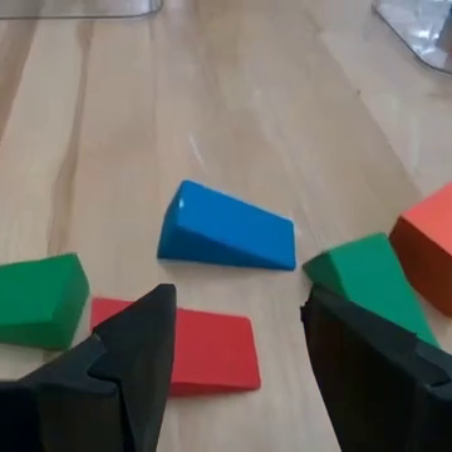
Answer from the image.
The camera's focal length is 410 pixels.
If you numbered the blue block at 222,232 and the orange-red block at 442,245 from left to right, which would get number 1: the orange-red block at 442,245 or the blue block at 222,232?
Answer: the blue block
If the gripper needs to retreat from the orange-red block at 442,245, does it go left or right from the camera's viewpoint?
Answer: left
